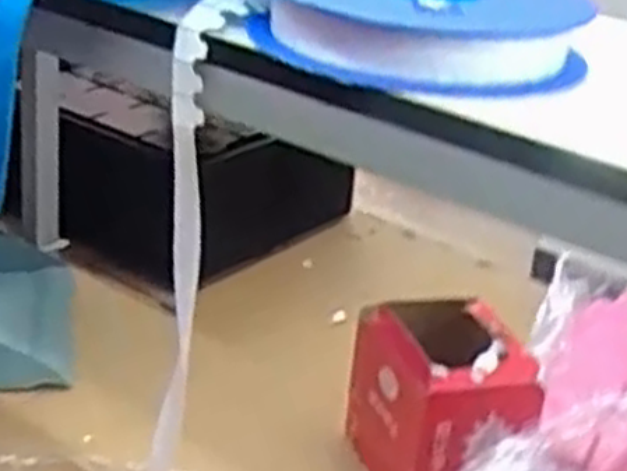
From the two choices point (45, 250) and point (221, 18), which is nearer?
point (221, 18)

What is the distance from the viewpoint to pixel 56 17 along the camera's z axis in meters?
0.735

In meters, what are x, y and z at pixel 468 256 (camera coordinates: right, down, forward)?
(0.205, 0.028, 1.415)

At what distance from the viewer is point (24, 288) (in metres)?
1.310

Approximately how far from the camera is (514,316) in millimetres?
1420

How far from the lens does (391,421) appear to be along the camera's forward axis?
3.226 feet

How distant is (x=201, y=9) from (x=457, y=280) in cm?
82.2

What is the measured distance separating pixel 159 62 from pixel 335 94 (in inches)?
5.38

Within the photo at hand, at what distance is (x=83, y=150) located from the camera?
1.346m

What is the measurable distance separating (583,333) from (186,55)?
0.648m

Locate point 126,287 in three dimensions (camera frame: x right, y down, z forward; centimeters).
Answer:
(-21.9, 6.0, 132.3)

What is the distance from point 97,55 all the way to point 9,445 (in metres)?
0.446

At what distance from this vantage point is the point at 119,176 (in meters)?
1.366

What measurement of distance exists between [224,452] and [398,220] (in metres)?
0.524

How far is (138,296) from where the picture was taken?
1313 millimetres

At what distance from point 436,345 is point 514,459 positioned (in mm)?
249

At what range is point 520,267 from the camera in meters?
1.400

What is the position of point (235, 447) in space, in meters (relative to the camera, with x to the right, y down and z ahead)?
(-0.077, 0.213, 1.122)

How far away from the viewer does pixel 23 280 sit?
51.61 inches

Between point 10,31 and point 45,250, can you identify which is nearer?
point 10,31
